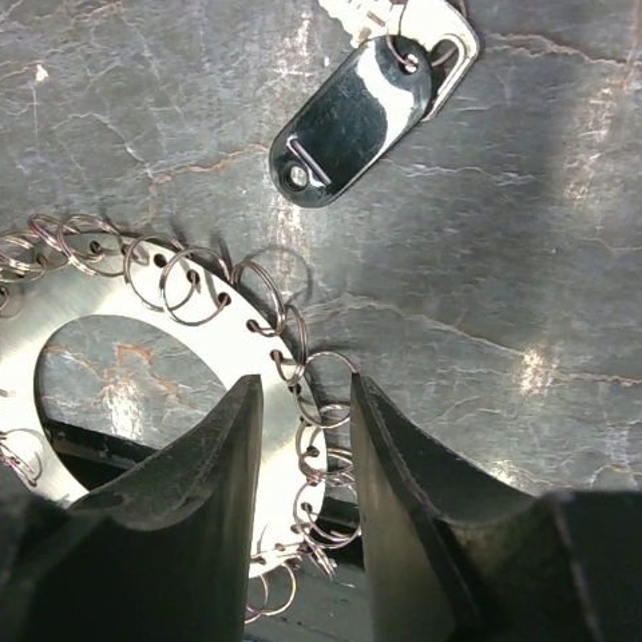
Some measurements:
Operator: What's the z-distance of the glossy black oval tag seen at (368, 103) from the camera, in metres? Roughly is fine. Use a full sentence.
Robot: The glossy black oval tag seen at (368, 103) sits 0.14 metres from the camera.
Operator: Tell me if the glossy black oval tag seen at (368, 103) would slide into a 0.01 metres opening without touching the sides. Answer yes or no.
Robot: No.
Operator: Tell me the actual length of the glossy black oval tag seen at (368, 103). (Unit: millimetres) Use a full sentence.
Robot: The physical length of the glossy black oval tag seen at (368, 103) comes to roughly 48 millimetres.
